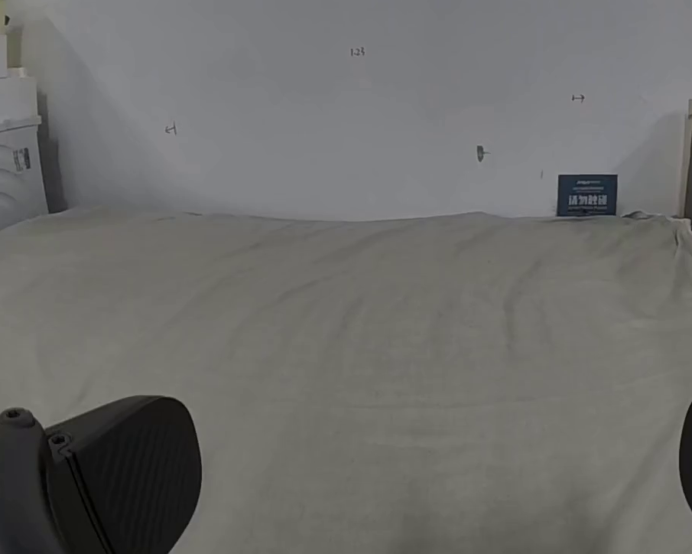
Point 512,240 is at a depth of 92 centimeters.
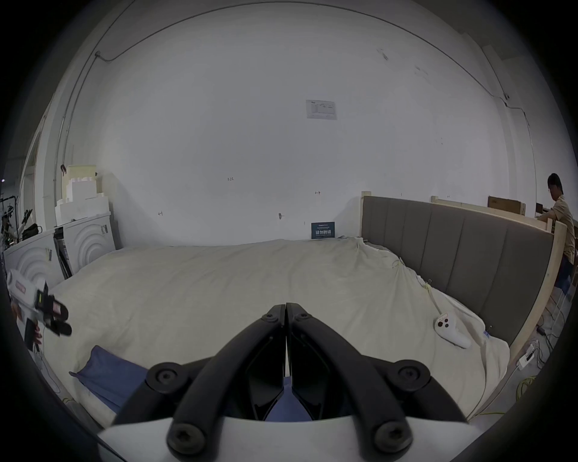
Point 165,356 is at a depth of 27 centimeters.
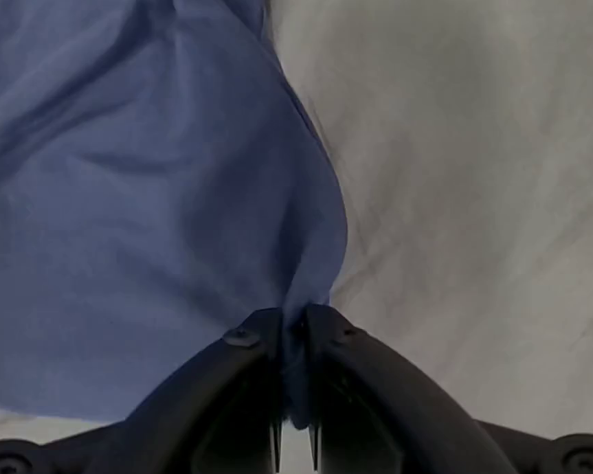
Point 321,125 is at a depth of 14 centimeters.
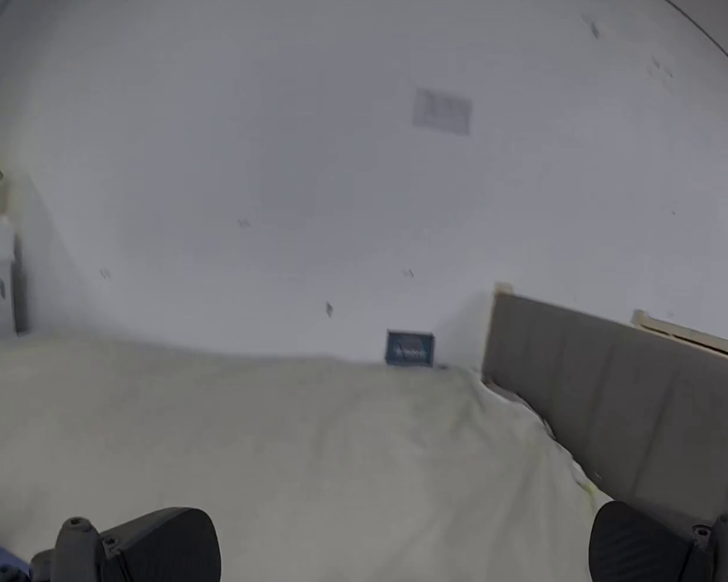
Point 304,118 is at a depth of 114 centimeters.
